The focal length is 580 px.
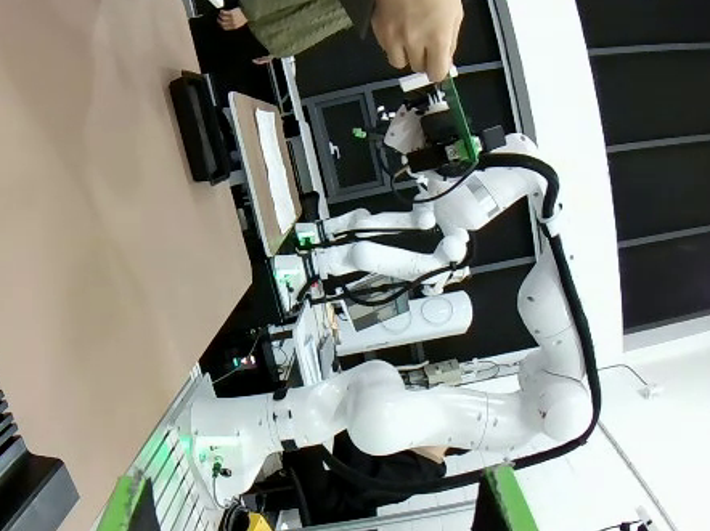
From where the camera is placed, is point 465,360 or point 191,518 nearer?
point 191,518

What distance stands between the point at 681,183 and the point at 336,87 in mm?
3202

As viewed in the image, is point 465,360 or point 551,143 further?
point 465,360

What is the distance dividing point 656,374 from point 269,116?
387.9cm

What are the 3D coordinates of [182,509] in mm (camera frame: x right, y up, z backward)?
(-283, -399, -869)

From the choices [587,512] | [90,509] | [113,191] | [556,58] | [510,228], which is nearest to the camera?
[90,509]

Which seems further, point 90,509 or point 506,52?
point 506,52

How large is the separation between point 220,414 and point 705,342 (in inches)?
203.44

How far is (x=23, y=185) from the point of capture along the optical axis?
40.6 cm

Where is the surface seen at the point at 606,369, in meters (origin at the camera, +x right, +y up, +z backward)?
(2.240, -0.882, -4.785)

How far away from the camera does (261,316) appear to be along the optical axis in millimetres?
2028

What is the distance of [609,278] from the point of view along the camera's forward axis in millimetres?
4762

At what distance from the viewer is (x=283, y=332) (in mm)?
2242

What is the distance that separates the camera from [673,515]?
9.467 feet

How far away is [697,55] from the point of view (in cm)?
439.2

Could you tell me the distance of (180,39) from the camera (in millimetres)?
951

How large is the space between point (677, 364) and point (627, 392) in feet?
2.05

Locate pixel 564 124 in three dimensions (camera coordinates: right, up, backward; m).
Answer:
(1.705, 1.169, -4.459)

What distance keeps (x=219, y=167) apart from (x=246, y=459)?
52.0cm

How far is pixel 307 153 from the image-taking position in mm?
4455

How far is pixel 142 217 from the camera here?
2.127ft

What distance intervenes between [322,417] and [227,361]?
1.68 m

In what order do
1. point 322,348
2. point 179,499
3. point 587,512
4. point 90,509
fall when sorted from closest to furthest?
1. point 90,509
2. point 179,499
3. point 322,348
4. point 587,512
